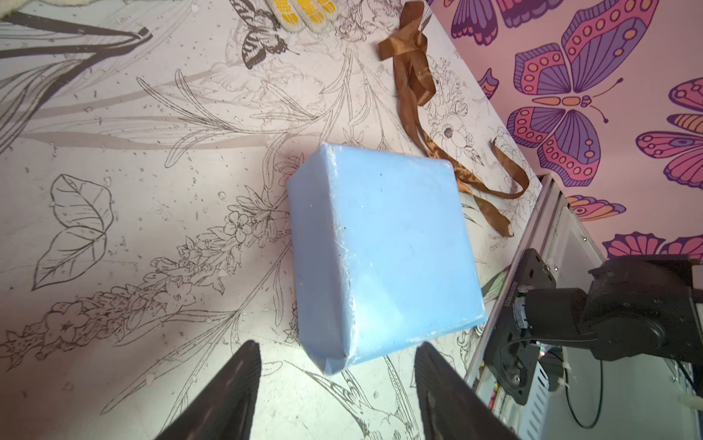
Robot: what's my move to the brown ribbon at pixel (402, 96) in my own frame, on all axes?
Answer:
Right: 8.4cm, up: 7.3cm, forward: 30.1cm.
